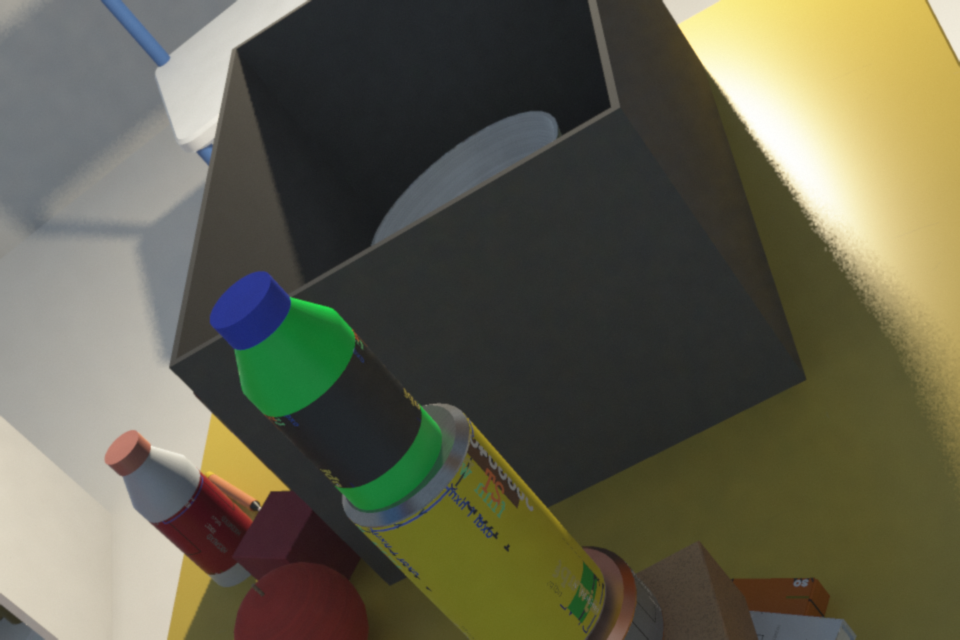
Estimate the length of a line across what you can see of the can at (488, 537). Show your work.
Physical size ~ 6.4 cm
Edge pixels: (429, 598), (533, 493)
Apparent size = sqrt((533 - 429)**2 + (598 - 493)**2) = 148 px
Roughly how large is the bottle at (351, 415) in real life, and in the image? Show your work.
Physical size ~ 11.2 cm
Edge pixels: (228, 289), (418, 484)
Apparent size = sqrt((418 - 228)**2 + (484 - 289)**2) = 272 px
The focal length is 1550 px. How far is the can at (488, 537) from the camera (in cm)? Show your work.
Depth = focal length * physical size / apparent size = 1550 * 6.4 / 148 = 67.0 cm
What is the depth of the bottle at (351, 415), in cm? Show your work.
Depth = focal length * physical size / apparent size = 1550 * 11.2 / 272 = 63.8 cm
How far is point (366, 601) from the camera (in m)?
1.005
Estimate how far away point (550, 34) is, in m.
1.207
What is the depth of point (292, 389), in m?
0.602
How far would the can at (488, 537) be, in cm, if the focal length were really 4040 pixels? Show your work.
Depth = focal length * physical size / apparent size = 4040 * 6.4 / 148 = 174.7 cm
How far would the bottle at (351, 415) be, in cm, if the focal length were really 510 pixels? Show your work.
Depth = focal length * physical size / apparent size = 510 * 11.2 / 272 = 21.0 cm
